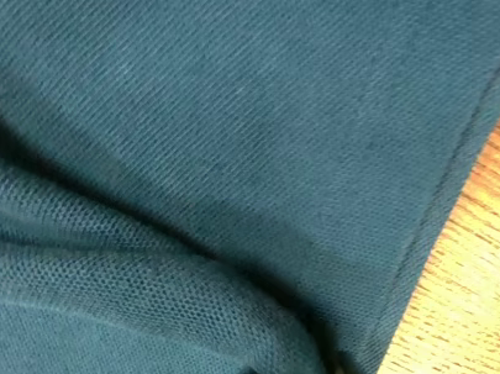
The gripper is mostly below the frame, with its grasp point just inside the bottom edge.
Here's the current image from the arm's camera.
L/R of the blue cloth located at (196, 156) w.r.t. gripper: left
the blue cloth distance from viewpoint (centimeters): 9.1
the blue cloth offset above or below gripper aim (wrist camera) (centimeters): up 4.7
